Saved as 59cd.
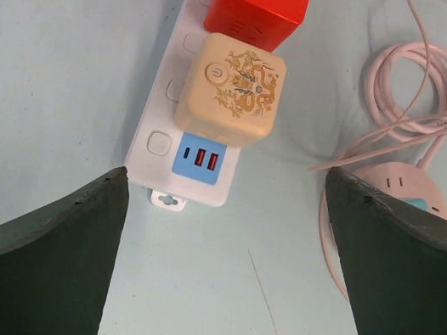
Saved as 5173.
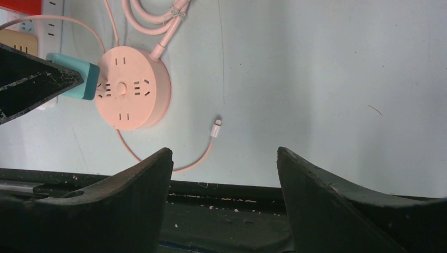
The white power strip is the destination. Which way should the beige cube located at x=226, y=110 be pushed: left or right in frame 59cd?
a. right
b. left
b.
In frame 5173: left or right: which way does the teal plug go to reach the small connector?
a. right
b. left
a.
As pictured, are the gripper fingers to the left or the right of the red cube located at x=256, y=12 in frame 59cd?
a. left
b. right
a.
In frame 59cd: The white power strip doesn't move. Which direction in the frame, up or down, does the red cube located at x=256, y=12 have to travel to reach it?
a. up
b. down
b.
